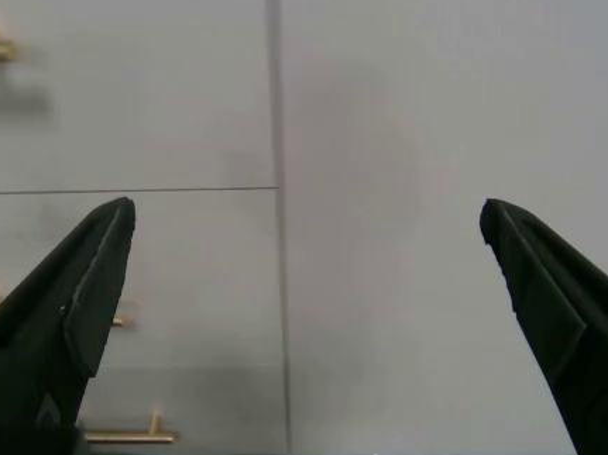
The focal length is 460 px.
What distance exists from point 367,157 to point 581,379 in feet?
0.823

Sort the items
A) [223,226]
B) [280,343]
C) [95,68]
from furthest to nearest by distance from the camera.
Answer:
[280,343], [223,226], [95,68]

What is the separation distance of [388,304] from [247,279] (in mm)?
142

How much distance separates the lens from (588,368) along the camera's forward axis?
8.8cm

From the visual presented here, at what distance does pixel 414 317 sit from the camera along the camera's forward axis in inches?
18.58

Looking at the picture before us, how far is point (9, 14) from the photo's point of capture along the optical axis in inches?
9.33

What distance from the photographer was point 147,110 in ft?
0.936

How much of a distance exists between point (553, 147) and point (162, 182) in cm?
28.1

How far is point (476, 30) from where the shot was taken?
0.889 ft

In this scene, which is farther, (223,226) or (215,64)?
(223,226)

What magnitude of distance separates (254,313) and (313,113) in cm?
22.5

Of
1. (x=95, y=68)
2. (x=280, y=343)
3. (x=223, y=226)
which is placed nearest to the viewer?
(x=95, y=68)

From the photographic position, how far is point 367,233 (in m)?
0.383

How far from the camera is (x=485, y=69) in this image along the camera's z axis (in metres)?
0.289

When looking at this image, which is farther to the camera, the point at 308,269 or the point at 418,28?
the point at 308,269

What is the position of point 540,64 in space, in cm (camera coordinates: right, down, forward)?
(14.6, -10.1, 29.0)

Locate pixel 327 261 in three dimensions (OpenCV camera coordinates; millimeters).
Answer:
(20, 29, 403)

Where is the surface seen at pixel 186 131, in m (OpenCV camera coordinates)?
(-0.077, -0.063, 0.299)

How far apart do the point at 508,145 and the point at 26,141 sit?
1.080ft

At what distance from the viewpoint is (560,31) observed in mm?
276

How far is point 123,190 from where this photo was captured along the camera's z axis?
32.9 cm

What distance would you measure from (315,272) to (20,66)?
27.0 centimetres

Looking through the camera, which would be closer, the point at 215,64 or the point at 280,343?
the point at 215,64
